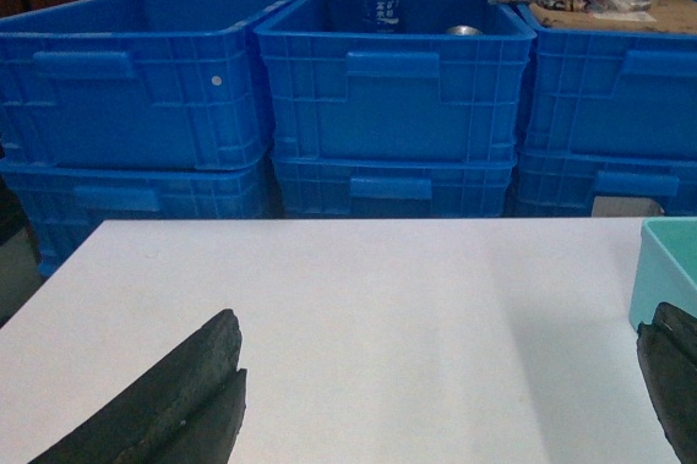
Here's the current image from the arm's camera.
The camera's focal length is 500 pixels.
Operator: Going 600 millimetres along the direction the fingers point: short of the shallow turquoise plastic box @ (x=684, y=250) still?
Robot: no
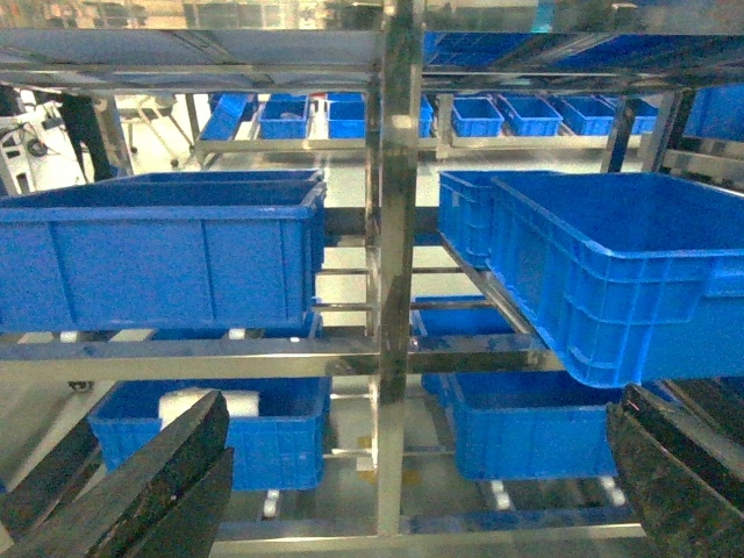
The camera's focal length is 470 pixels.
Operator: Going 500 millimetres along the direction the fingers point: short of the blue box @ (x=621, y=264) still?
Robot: no
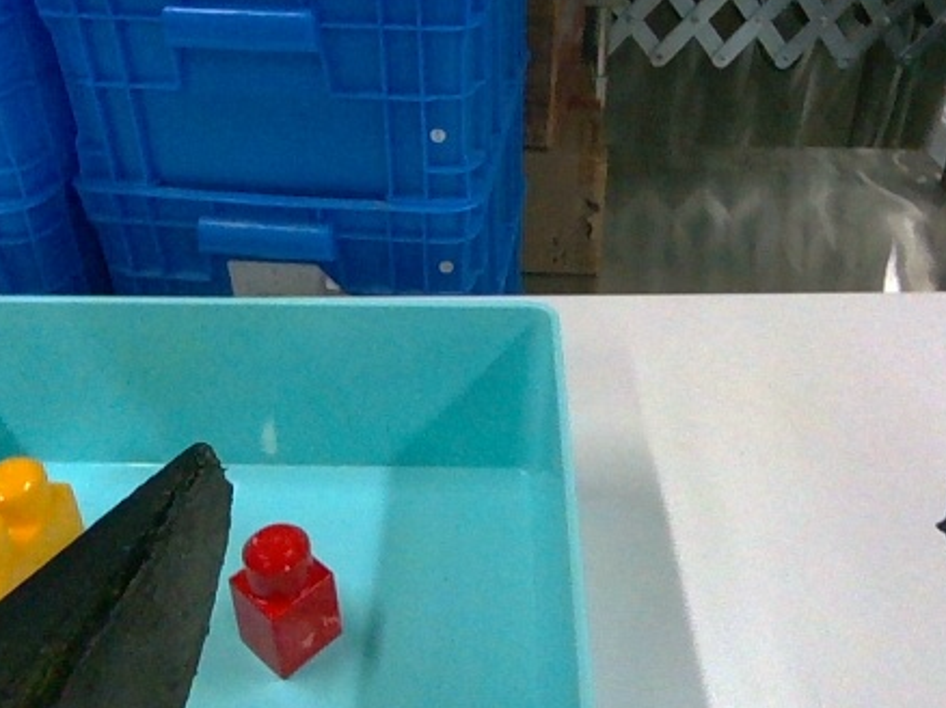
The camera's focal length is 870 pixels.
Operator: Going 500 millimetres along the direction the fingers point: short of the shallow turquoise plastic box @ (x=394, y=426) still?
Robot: no
